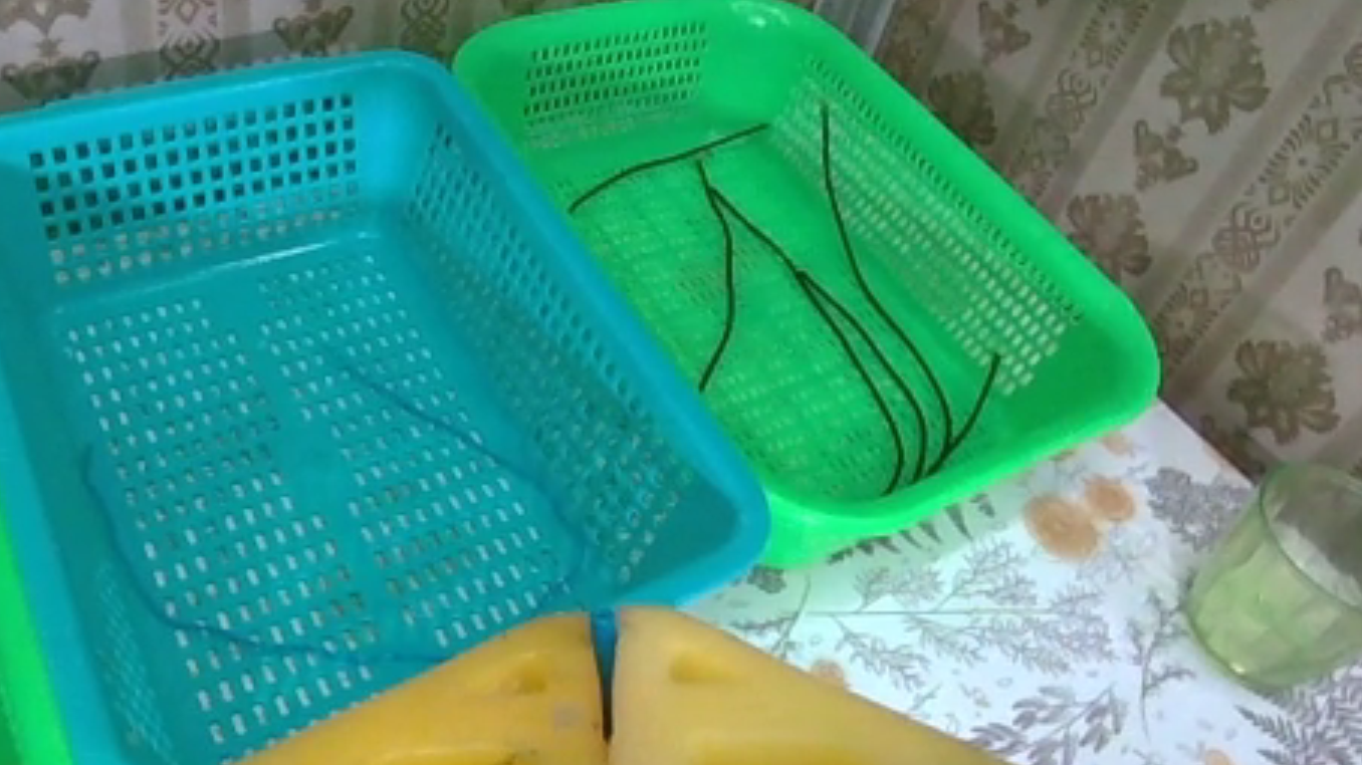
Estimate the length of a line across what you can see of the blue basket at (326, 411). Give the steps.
Physical size ~ 26.0 cm
Edges: (3, 491), (585, 259)
Apparent size = sqrt((585 - 3)**2 + (491 - 259)**2) = 627 px
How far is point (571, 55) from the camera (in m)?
0.721
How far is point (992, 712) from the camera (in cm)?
53.7
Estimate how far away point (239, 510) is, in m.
0.540
